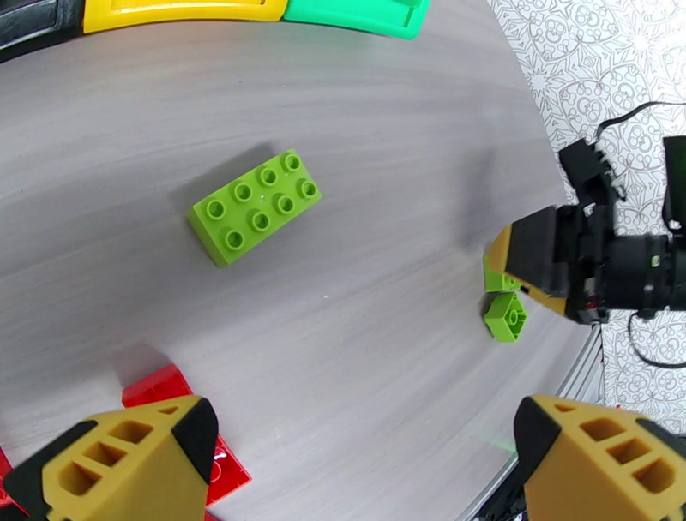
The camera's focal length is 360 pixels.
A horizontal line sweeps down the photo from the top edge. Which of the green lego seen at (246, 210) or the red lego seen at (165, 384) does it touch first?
The green lego

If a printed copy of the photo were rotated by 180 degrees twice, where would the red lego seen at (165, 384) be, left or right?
Left

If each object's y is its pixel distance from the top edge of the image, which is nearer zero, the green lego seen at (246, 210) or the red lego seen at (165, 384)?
The green lego

